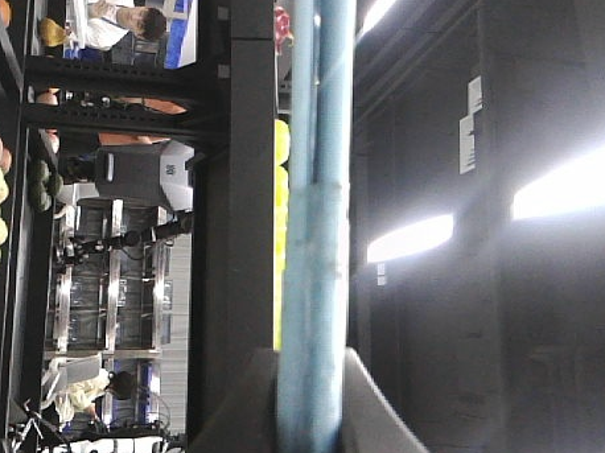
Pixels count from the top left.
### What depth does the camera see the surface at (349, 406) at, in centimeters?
around 9.5 centimeters

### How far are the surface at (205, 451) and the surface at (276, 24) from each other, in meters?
around 1.473 meters

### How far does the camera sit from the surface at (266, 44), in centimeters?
around 140.3 centimeters

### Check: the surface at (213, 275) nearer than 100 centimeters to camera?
no

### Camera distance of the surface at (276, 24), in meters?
around 1.473 meters

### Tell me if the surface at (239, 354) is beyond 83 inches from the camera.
no

